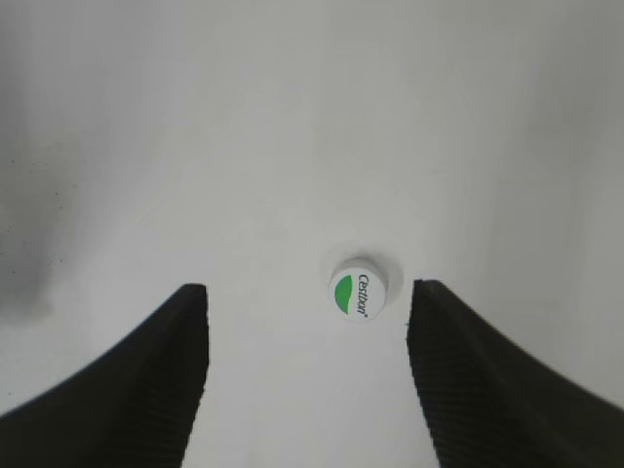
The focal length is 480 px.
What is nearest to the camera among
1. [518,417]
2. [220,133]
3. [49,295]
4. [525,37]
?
[518,417]

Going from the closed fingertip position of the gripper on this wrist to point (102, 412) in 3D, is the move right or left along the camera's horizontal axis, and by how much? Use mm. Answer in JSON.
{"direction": "left", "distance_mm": 29}

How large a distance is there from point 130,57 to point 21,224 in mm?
114

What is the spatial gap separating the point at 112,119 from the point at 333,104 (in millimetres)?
115

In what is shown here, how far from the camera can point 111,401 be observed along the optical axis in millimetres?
71

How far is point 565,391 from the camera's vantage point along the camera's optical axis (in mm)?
73

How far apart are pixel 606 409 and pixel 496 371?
0.016m

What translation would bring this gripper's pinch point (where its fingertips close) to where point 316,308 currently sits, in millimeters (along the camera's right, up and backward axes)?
(2, -23, -133)

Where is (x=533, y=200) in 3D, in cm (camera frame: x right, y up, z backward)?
(10.3, 0.8, -22.6)

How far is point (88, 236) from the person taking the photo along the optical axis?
0.265 m

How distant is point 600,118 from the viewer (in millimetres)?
215

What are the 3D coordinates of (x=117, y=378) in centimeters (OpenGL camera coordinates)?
(-3.2, -2.6, -7.7)

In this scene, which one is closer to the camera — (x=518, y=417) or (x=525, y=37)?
(x=518, y=417)

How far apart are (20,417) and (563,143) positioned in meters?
0.225

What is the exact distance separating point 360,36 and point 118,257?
0.172 m

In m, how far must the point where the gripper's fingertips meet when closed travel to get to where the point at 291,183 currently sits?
0.128

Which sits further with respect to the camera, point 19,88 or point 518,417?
point 19,88

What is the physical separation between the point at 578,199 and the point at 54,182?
0.872 feet

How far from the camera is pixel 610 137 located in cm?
21.6

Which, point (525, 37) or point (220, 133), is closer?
point (525, 37)

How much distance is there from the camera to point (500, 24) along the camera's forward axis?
0.213 metres

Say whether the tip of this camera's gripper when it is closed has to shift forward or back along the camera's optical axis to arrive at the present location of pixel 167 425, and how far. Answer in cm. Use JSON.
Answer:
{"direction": "back", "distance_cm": 3.0}

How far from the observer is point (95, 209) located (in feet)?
0.855

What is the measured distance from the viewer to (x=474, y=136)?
0.735 ft

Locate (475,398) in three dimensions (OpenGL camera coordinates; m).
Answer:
(0.027, -0.030, -0.080)

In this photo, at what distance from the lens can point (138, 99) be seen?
0.244 m

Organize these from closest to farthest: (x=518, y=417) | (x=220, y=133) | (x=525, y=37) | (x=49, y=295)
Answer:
(x=518, y=417)
(x=525, y=37)
(x=220, y=133)
(x=49, y=295)
